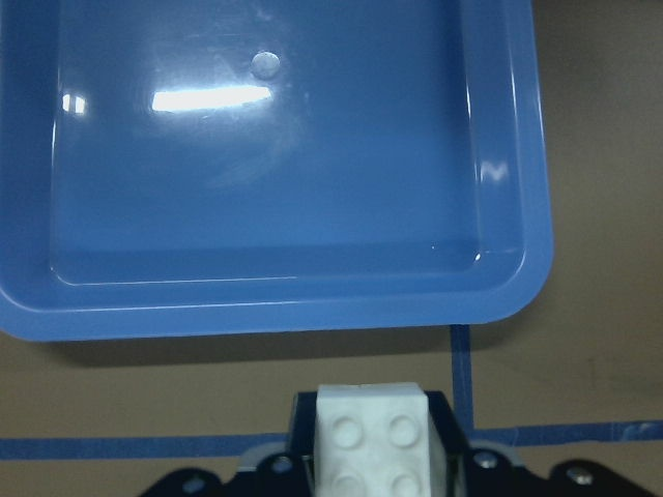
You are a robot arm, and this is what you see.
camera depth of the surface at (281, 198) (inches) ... 9.8
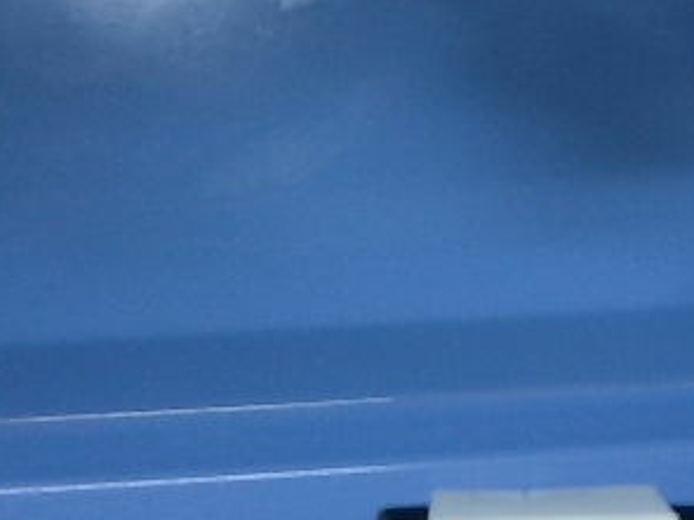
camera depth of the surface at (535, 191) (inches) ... 9.7
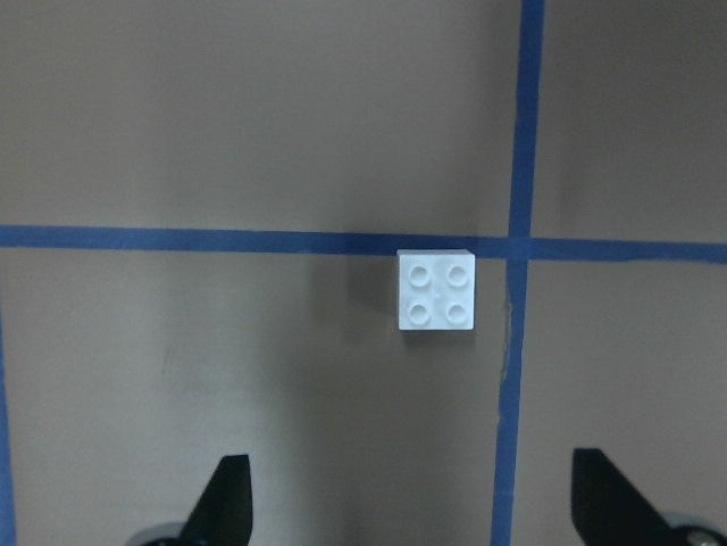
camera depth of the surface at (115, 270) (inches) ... 9.4
